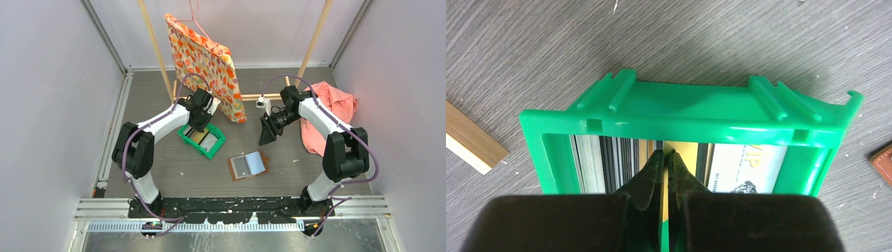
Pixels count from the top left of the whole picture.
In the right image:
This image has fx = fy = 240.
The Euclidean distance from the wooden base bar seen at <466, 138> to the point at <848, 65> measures twenty-nine centimetres.
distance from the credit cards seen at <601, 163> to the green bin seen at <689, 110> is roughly eight centimetres
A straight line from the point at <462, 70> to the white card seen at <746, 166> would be twenty-three centimetres long.
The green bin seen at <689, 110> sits twelve centimetres from the camera.
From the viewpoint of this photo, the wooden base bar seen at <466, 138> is nineteen centimetres away.
